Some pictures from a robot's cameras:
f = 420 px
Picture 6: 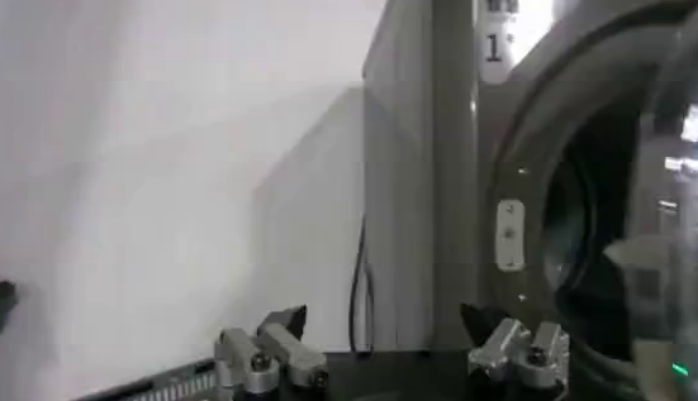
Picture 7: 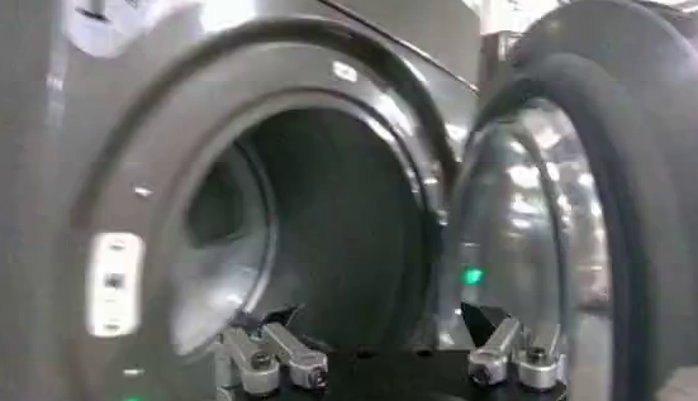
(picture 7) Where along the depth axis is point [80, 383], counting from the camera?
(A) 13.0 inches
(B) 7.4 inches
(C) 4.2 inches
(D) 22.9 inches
A
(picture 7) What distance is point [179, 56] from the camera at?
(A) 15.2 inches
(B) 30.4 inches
A
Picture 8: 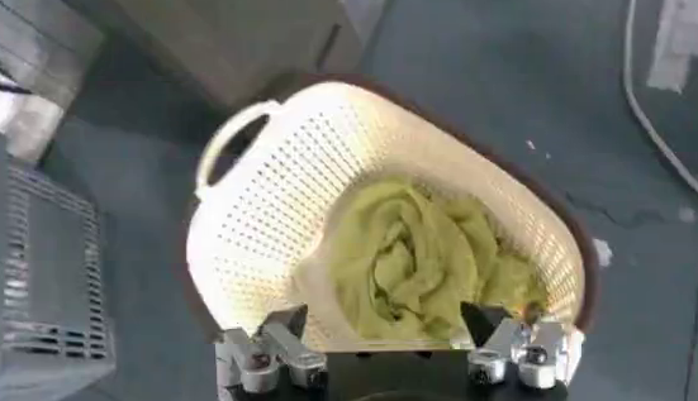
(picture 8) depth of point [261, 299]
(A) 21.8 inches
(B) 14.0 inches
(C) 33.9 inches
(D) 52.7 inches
A
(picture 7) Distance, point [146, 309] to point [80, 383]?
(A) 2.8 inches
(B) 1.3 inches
A
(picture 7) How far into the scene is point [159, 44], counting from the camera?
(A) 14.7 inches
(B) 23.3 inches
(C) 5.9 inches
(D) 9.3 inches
A
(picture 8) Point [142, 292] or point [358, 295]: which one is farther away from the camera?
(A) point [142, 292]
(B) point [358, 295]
A
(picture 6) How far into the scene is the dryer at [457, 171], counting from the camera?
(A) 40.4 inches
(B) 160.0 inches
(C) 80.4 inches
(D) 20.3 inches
D
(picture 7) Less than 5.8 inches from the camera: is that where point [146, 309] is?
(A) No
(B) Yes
A
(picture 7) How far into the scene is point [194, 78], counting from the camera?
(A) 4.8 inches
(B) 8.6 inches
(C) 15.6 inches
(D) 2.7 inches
C
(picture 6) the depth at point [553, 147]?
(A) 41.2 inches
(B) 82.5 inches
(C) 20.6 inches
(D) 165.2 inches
C
